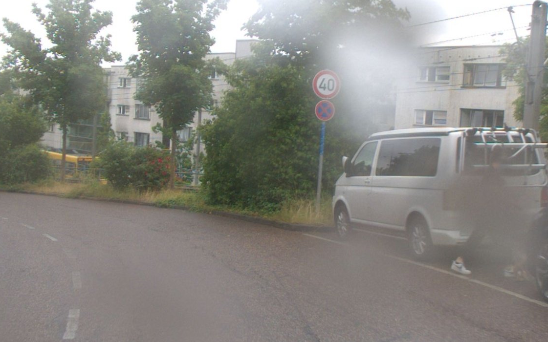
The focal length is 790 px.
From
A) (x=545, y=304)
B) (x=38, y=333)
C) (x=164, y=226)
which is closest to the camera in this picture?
(x=38, y=333)

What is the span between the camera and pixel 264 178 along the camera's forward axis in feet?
64.1

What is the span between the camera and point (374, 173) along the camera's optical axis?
13.6 m

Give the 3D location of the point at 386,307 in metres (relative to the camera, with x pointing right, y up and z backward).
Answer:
(1.22, -1.41, -8.48)

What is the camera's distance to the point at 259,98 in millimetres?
19047

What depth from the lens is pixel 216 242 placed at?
1517cm

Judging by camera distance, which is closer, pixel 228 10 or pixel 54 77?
pixel 228 10

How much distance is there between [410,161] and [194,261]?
3725mm

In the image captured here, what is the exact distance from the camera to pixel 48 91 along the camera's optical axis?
3160 centimetres

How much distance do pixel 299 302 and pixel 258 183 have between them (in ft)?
38.5

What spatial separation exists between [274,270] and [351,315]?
3.29 metres

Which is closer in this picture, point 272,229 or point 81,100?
point 272,229

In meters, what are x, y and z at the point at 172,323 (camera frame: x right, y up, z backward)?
(-1.00, -1.43, -7.81)

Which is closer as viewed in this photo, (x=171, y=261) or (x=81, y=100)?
(x=171, y=261)

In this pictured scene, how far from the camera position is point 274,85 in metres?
17.8

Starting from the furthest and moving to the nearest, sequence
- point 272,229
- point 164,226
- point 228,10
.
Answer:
point 228,10 → point 164,226 → point 272,229

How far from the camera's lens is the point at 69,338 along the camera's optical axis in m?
7.13

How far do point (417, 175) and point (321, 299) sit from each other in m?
3.64

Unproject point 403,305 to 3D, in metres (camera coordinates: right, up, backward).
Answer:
(1.43, -1.41, -8.63)

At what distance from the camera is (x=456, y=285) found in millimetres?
9663

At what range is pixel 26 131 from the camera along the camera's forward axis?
37.3 metres

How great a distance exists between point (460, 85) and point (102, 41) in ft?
85.2

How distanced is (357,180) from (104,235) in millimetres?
5777
